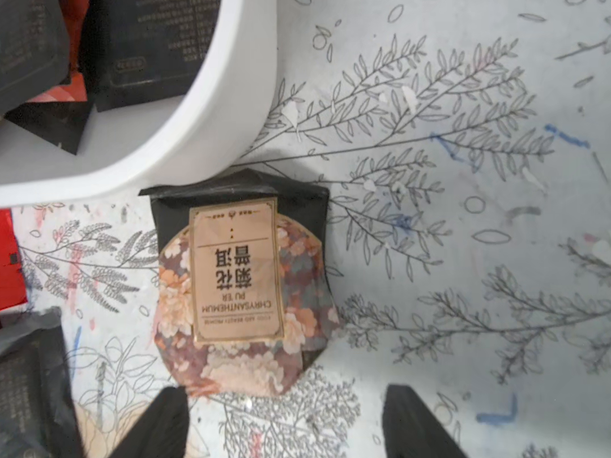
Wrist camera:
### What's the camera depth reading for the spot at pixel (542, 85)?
5.1 inches.

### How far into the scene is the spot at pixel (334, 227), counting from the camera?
5.8 inches.

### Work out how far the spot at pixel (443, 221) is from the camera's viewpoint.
5.4 inches.

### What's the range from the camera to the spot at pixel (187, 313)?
6.0 inches.

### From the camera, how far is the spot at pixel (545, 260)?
5.1 inches.

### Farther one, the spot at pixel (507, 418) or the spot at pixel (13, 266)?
The spot at pixel (13, 266).

